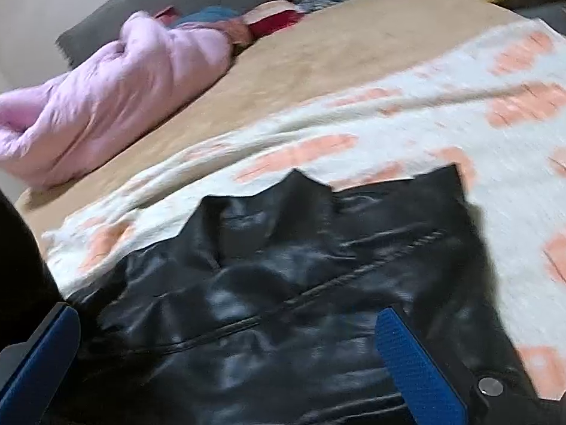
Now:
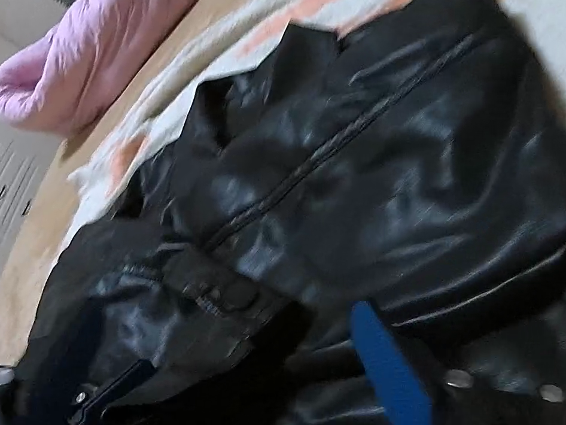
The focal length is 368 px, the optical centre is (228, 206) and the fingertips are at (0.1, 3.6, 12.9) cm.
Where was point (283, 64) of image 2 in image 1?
[286, 207]
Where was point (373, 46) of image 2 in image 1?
[368, 221]
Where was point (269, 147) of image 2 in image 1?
[270, 279]
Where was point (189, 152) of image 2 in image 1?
[186, 259]
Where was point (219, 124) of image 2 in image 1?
[216, 241]
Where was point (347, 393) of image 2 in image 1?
out of view
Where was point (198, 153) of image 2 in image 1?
[196, 262]
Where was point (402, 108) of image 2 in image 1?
[380, 274]
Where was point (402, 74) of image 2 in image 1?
[386, 249]
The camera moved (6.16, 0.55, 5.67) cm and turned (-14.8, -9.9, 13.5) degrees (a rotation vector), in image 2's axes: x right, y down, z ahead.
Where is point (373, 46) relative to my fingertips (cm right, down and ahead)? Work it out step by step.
Same point in image 1: (368, 221)
Lens distortion: too large to triangulate
Depth by eye ≈ 18.5 cm
Right of the camera ≈ 8.3 cm
Down from the camera ≈ -9.2 cm
Offset = (right, down, depth) − fingertips = (8.3, -9.2, 18.5) − (0.1, 3.6, 12.9) = (8.2, -12.8, 5.6) cm
Between the fingers? no
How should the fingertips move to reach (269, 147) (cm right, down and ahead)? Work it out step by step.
Same point in image 1: (270, 279)
Lens distortion: small
With the camera's turn undone = (270, 279) rotated by (14.8, 9.9, -13.5) degrees = (340, 165)
Shift in x = 340 − 269 = 71 px
Pixels from centre = 340 − 228 = 112 px
Depth = (focal length × move right − pixels from centre × move ahead) / shift = (368 × 6.16 − 112 × 5.67) / 71 = (2266.88 − 635.04) / 71 = 1631.84 / 71 = 23.0 cm
Right of the camera = (x − centre x) × depth / focal length = (269 − 228) × 23.0 / 368 = 2.6 cm
Down from the camera = (y − centre y) × depth / focal length = (147 − 206) × 23.0 / 368 = -3.7 cm
Offset = (right, down, depth) − fingertips = (2.6, -3.7, 23.0) − (0.1, 3.6, 12.9) = (2.5, -7.3, 10.1) cm
Between the fingers? no
